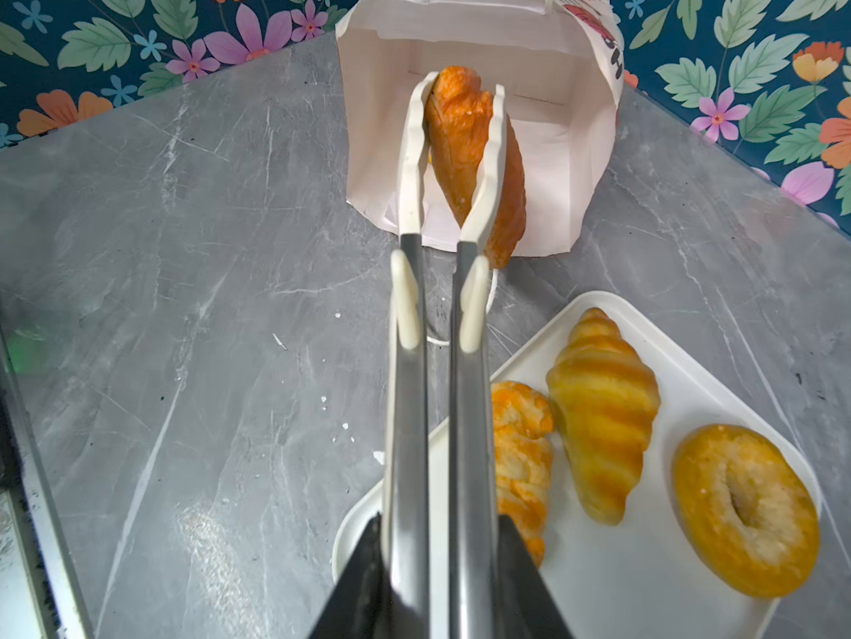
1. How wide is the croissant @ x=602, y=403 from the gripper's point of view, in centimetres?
About 7.3 cm.
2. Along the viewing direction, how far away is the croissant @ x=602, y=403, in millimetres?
Its depth is about 260 mm.
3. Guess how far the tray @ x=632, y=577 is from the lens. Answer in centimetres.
25.2 cm.
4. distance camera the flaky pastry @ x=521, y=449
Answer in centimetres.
24.1 cm from the camera.
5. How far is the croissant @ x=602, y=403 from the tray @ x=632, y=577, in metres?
Approximately 0.109 m.
